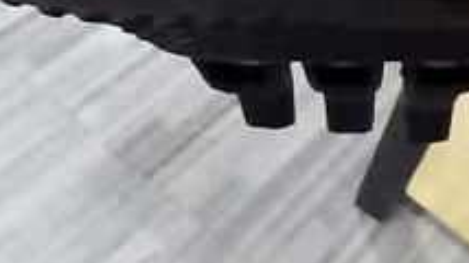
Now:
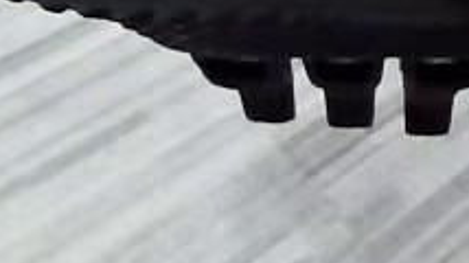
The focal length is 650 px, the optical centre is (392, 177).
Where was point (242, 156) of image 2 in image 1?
[73, 170]
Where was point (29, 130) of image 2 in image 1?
out of view
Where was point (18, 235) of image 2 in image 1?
out of view
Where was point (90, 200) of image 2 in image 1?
out of view
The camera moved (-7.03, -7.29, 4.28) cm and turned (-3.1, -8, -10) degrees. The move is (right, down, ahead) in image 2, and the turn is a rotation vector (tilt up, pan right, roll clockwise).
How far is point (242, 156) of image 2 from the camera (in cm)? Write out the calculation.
Match in image 1: (73, 170)
Lens distortion: small
With the camera's turn undone = (73, 170) rotated by (3.1, 8, 10) degrees = (186, 91)
Shift in y = 91 - 156 = -65 px
Pixels from centre = 91 - 177 = -86 px
Depth = (focal length * move down - pixels from centre * move ahead) / shift = (650 * (-7.29) - (-86) * 4.28) / (-65) = (-4738.5 - (-368.08)) / (-65) = -4370.42 / (-65) = 67.2 cm
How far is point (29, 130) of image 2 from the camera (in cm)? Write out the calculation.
Match in image 1: out of view, so can't triangulate
Estimated depth ≈ 64.2 cm
